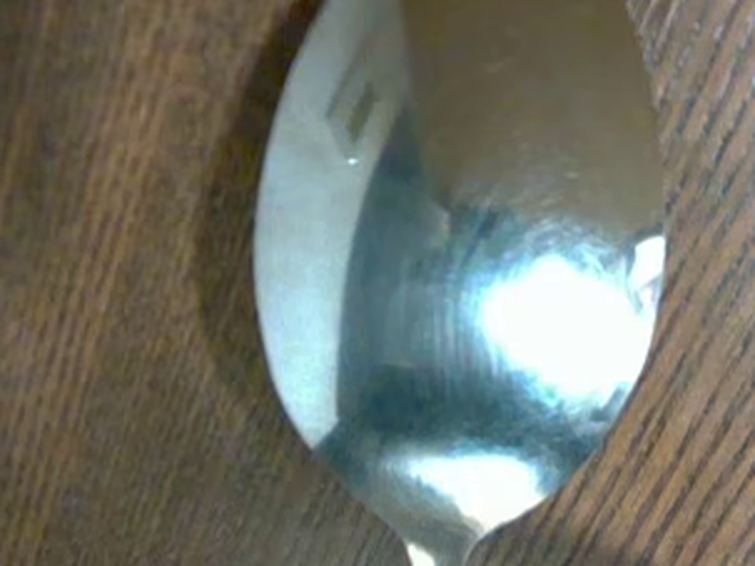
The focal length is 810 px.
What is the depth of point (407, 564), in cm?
10.6
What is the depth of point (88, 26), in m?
0.09
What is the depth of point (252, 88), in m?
0.09
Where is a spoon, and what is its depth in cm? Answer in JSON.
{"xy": [462, 210], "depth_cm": 8.6}
